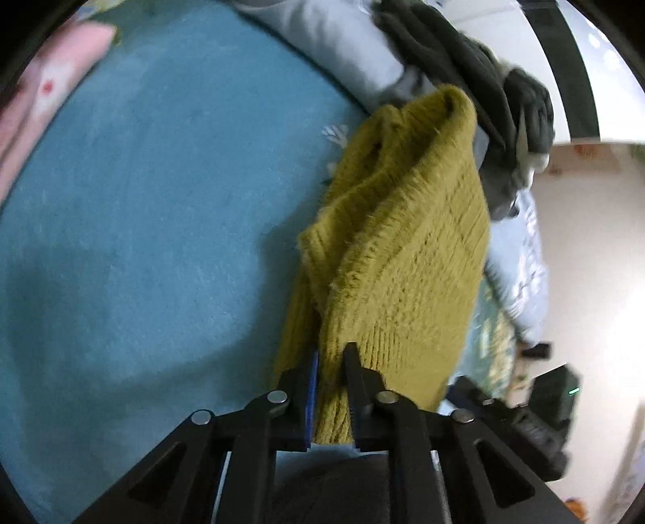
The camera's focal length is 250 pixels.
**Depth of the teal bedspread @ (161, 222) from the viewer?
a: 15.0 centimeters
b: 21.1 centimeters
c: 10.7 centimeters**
c: 10.7 centimeters

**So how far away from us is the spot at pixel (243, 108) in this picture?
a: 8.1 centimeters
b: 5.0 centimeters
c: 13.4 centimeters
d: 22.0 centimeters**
c: 13.4 centimeters

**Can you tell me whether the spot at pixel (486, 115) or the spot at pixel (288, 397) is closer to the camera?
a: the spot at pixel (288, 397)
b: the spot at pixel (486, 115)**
a: the spot at pixel (288, 397)

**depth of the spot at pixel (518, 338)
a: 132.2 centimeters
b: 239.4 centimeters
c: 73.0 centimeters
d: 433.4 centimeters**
c: 73.0 centimeters

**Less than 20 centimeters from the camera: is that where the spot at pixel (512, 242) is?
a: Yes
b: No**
b: No

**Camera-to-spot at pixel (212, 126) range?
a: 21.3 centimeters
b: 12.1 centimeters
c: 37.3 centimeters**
b: 12.1 centimeters

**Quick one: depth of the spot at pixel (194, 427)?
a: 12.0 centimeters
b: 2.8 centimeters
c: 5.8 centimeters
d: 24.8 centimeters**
c: 5.8 centimeters

